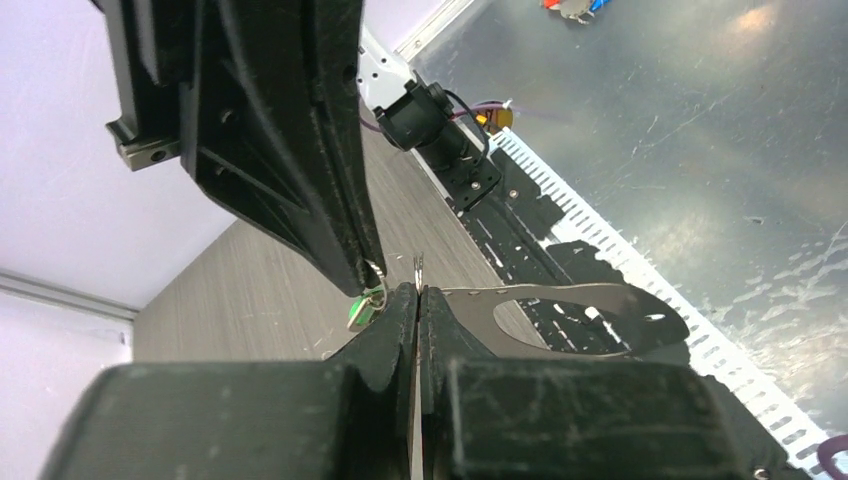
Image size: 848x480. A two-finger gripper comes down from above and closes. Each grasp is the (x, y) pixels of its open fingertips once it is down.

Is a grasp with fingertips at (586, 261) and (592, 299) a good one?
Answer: No

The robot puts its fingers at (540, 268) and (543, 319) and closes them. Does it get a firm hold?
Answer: Yes

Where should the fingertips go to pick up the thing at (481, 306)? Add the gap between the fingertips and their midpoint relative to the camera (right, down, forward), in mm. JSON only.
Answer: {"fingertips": [[515, 275], [518, 311]], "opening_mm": 42, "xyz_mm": [104, 56, 483]}

